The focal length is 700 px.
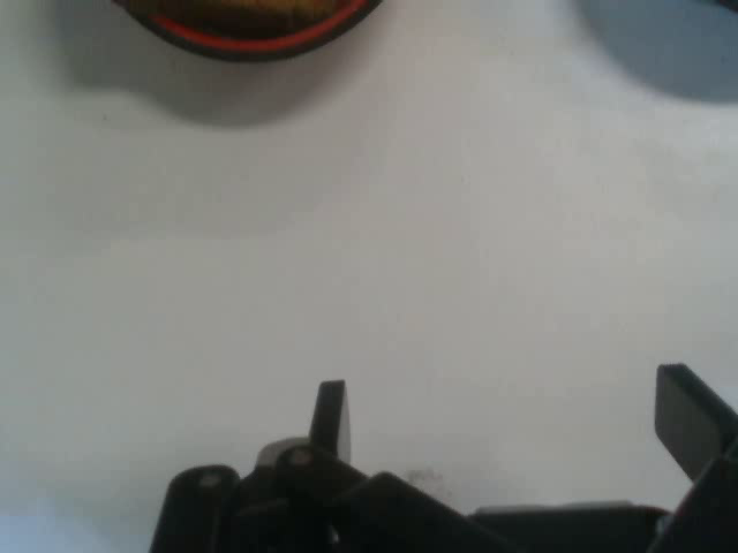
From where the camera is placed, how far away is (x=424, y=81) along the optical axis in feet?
0.908

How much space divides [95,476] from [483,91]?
0.220 meters

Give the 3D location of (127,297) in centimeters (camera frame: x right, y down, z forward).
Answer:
(-9.8, 0.9, 28.5)

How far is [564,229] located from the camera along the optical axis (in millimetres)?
275

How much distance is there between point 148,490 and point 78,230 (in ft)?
0.357

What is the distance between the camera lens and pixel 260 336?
0.922 feet

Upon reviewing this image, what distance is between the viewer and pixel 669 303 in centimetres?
27.2

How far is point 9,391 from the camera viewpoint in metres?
0.287

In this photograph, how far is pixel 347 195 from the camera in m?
0.279

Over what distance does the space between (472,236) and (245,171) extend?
0.095 meters

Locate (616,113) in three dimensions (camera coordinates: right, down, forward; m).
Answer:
(0.096, -0.064, 0.275)

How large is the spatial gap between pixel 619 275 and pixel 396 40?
5.02 inches

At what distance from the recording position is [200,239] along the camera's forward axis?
0.283 metres

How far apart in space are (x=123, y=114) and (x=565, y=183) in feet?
0.587

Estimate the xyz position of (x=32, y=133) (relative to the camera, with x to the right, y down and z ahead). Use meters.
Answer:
(-0.137, -0.058, 0.287)

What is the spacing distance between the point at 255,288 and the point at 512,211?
0.107 metres

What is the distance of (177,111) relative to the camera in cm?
28.3

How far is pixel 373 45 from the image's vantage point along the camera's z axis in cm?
27.7
